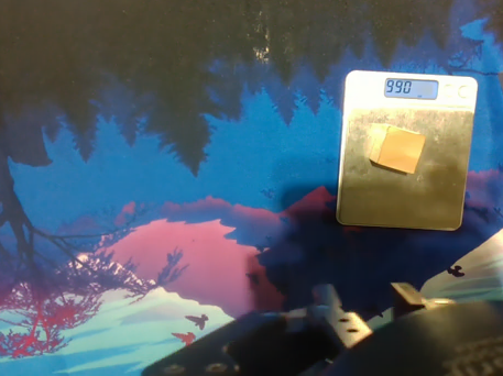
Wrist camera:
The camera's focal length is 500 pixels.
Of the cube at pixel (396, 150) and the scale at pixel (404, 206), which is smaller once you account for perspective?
The cube
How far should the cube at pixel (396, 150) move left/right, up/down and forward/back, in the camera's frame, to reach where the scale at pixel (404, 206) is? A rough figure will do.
0.02 meters right, then 0.04 meters down, then 0.04 meters forward
